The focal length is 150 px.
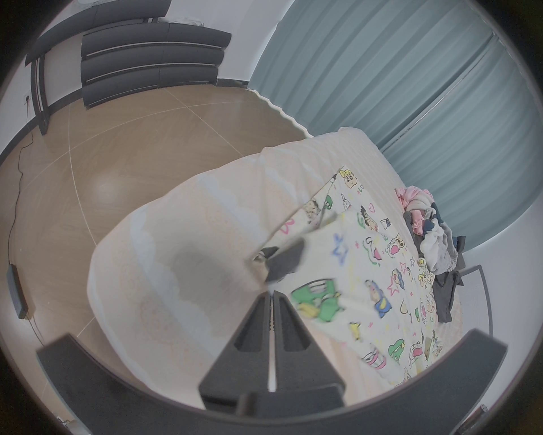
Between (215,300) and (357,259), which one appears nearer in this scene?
(215,300)

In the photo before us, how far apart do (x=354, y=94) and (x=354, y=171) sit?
51.41 inches

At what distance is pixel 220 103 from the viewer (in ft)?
3.32

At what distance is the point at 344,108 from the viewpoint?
3.641ft

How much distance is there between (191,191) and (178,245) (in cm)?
5.3

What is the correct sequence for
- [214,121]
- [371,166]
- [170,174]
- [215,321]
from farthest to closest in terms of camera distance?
1. [214,121]
2. [170,174]
3. [371,166]
4. [215,321]

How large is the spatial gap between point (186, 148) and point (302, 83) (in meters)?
1.37

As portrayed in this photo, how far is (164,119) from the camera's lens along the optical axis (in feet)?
2.18

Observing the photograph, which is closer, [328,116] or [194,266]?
[194,266]

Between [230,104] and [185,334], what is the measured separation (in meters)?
1.50

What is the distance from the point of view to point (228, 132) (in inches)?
33.67

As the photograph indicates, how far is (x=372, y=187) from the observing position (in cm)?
35.0

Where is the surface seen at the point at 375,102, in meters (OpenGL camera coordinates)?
(0.930, 1.014, -0.912)

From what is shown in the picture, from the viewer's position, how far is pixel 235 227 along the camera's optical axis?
0.12 metres

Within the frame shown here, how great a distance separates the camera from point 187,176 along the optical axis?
58.8 cm

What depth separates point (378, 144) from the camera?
43.47 inches

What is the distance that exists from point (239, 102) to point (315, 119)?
0.79 meters

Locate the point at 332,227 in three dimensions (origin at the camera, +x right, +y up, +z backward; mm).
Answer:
(70, -11, -161)

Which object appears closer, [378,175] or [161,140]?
[378,175]

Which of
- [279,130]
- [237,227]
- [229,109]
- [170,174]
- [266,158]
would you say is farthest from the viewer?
[279,130]

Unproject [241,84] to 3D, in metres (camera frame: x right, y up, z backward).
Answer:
(-0.356, 1.590, -1.369)

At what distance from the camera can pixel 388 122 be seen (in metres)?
0.94

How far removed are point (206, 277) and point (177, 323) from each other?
3.6cm
